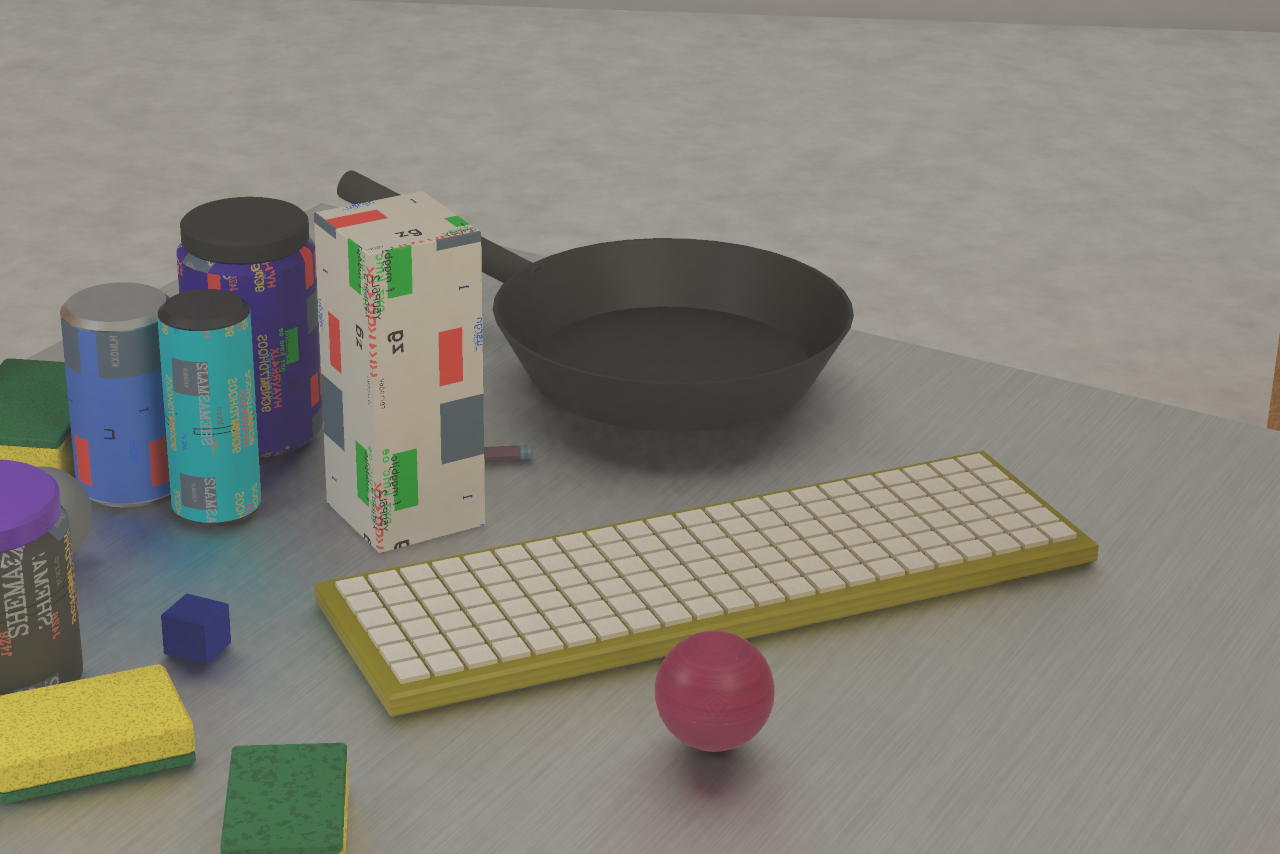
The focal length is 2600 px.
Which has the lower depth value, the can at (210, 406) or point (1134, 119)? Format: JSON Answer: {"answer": "can at (210, 406)"}
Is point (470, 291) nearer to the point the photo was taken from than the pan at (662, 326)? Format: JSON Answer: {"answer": true}
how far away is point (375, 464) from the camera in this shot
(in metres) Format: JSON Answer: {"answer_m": 1.49}
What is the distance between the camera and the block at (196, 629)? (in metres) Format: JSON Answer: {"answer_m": 1.39}
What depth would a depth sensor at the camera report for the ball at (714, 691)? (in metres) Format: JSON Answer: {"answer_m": 1.30}
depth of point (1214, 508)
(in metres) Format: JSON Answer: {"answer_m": 1.58}
